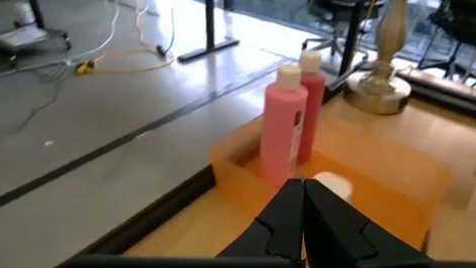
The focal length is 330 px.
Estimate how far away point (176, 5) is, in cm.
421.4
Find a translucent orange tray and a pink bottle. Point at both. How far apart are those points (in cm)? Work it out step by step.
Translucent orange tray: pixel (400, 178), depth ≈ 44.2 cm
Pink bottle: pixel (285, 97), depth ≈ 36.6 cm
Difference across the image ≈ 18.9 cm
Depth difference = 44.2 - 36.6 = 7.6 cm
Total distance = √(difference across the image² + depth difference²) = √(18.9² + 7.6²) = 20.4 cm
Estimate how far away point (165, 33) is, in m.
3.341
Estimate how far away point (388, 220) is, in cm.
41.0
